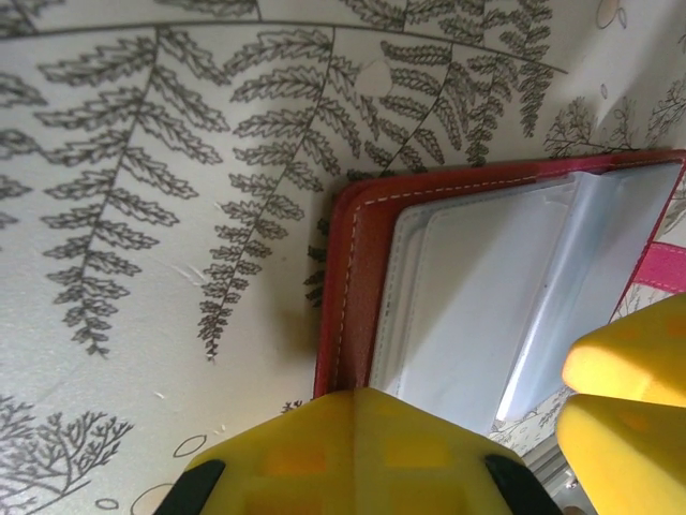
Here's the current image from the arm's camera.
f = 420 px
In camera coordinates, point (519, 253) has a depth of eleven centimetres.
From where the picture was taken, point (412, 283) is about nine centimetres away.
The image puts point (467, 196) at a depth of nine centimetres.
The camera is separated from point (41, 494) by seven centimetres.
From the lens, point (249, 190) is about six centimetres away.
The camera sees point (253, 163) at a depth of six centimetres.
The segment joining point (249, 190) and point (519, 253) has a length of eight centimetres.
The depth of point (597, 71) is ten centimetres.
